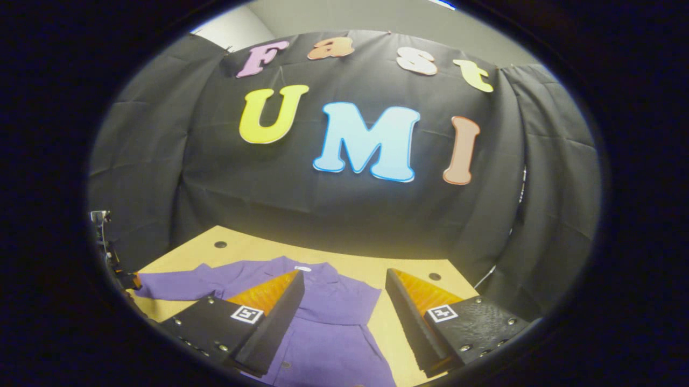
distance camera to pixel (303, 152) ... 59.9 centimeters
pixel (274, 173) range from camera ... 61.3 centimeters
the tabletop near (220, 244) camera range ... 52.3 centimeters
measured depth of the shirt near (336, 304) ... 35.2 centimeters
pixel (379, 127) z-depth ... 55.5 centimeters
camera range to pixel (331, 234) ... 65.2 centimeters
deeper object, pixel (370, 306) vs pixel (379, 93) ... Pixel (379, 93)
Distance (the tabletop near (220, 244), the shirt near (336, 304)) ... 50.0 centimeters
